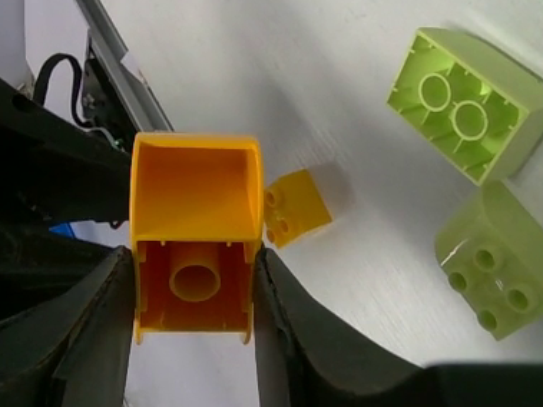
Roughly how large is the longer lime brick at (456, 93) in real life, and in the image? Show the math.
Actual size: about 5.1 cm
Opposite edges: (407, 59), (533, 148)
Size in the image = sqrt((533 - 407)^2 + (148 - 59)^2) = 154 px
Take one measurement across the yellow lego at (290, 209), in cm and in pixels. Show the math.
Actual size: about 3.0 cm
Opposite edges: (276, 181), (302, 234)
Size in the image = sqrt((302 - 276)^2 + (234 - 181)^2) = 59 px
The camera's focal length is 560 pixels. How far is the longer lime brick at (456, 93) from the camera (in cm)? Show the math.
Distance from the camera = focal length * actual size / size in the image = 560 * 5.1 / 154 = 18.5 cm
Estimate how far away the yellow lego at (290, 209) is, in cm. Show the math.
Distance from the camera = focal length * actual size / size in the image = 560 * 3.0 / 59 = 28.5 cm
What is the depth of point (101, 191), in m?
0.221
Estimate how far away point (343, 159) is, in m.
0.272
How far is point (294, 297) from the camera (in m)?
0.106
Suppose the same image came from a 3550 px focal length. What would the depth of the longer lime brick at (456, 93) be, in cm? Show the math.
Distance from the camera = focal length * actual size / size in the image = 3550 * 5.1 / 154 = 117.6 cm
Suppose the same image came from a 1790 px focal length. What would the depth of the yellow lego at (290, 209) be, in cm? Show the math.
Distance from the camera = focal length * actual size / size in the image = 1790 * 3.0 / 59 = 91.0 cm
